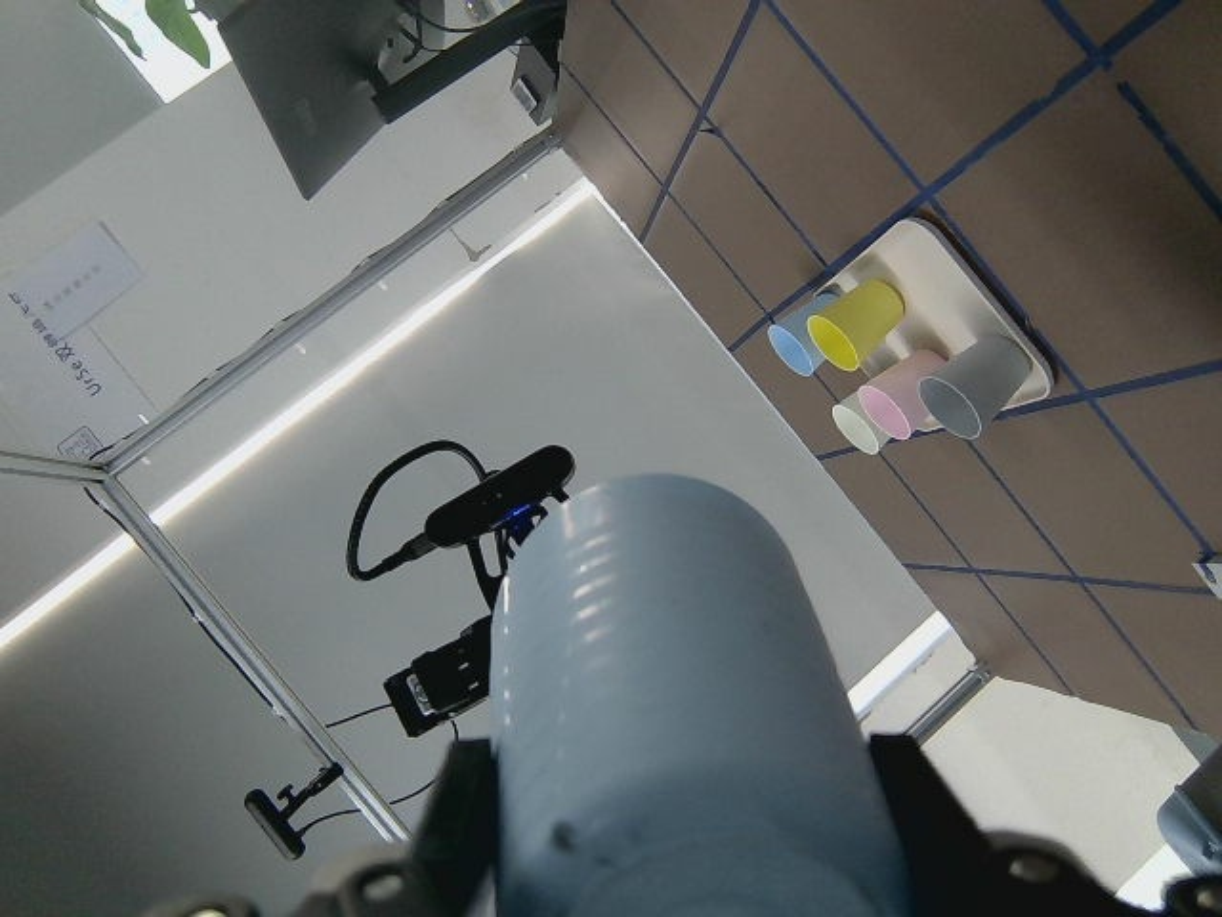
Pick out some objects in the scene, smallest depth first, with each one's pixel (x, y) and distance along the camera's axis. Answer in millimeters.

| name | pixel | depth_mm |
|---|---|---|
| white plastic cup | [674, 730] | 118 |
| white plastic cup | [970, 390] | 830 |
| beige tray | [948, 308] | 902 |
| yellow plastic cup | [856, 323] | 948 |
| pink plastic cup | [892, 400] | 955 |
| white plastic cup | [848, 415] | 1067 |
| black monitor | [323, 77] | 1169 |

